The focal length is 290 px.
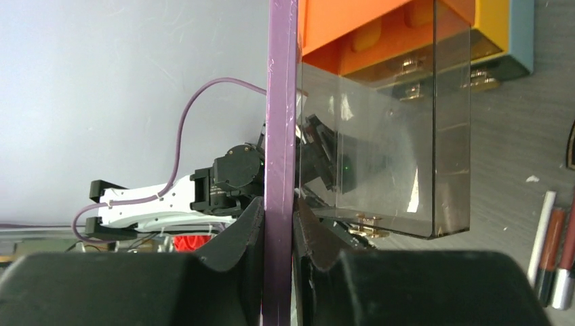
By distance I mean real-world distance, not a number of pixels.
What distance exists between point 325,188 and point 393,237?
0.147 metres

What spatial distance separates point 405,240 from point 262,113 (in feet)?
1.916

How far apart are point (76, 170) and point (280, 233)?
772 mm

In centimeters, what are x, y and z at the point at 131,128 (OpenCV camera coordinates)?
(-37.8, -9.4, 72.6)

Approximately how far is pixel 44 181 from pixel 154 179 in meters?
0.240

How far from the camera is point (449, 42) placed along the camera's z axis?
227mm

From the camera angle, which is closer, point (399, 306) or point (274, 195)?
point (399, 306)

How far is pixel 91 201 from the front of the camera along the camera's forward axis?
29.61 inches

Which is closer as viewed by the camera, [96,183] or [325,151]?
[325,151]

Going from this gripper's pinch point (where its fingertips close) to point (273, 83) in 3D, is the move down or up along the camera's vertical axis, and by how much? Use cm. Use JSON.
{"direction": "up", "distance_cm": 5.2}

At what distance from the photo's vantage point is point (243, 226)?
0.331 ft

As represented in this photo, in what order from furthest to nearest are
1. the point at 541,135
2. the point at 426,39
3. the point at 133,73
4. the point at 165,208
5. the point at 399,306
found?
the point at 133,73, the point at 165,208, the point at 541,135, the point at 426,39, the point at 399,306

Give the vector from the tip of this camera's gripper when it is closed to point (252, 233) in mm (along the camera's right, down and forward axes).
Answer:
(-7, 3, -55)

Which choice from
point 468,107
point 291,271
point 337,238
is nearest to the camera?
point 337,238

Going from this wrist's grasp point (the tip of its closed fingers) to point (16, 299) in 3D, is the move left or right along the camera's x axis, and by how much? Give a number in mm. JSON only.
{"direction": "left", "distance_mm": 25}

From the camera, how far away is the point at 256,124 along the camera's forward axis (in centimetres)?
90.3

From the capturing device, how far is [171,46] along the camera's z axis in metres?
0.694

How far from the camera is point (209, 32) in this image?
724mm

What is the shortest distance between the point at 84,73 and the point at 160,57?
0.164 meters

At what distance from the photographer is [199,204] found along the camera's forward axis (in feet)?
1.449

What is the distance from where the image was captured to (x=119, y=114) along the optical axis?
0.699 meters

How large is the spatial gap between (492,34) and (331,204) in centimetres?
26.4

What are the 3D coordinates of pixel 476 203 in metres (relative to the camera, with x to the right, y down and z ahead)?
(0.242, 0.046, 0.366)

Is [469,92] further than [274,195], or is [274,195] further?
[469,92]

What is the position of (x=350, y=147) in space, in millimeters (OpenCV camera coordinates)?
(94, -26, 411)

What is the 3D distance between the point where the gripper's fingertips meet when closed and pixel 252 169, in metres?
0.217

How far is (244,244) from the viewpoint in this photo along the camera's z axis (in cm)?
8.5
